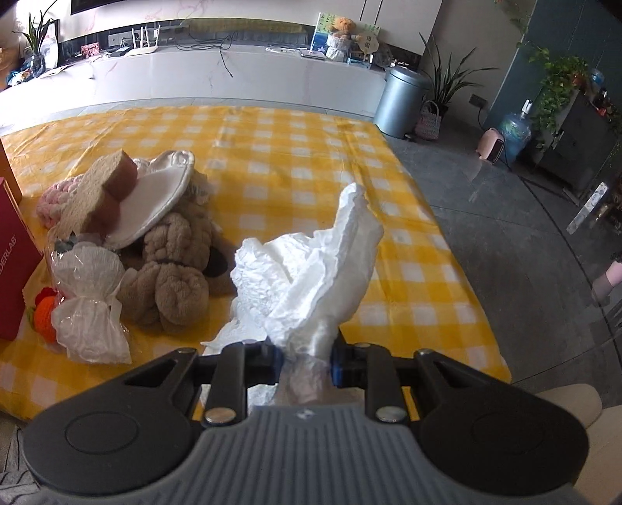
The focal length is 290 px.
Operator: What's the distance to the brown plush @ [175, 272] from the camera position? Tell me briefly.
Robot: Approximately 21.6 cm.
Operator: Distance, the crumpled white cloth @ [311, 272] to the spot at [64, 220]? Tell me briefly.
Robot: It's about 28.0 cm.
Operator: I'd like to know how much farther the yellow checked tablecloth @ [295, 155] is than the spot at [114, 234] from where the camera is. Tell me briefly.
Robot: About 19.3 cm further away.
Operator: Distance, the brown plush @ [175, 272] to the spot at [546, 210]? Tell me briefly.
Robot: Approximately 232.7 cm.
Operator: Camera distance of the crumpled white cloth @ [311, 272]? Tell me briefly.
Robot: 11.6 cm.
Operator: Judging by depth only, is the spot at [457, 57] nearer to the viewer than the spot at [64, 220]?
Robot: no
Operator: Compute the norm of the vector from the tan sponge @ [93, 190] to the yellow checked tablecloth @ [295, 155]. Tell me briefly.
Robot: 29.8 cm or so.
Operator: the tan sponge @ [93, 190] further than 10 cm from cam
Robot: yes
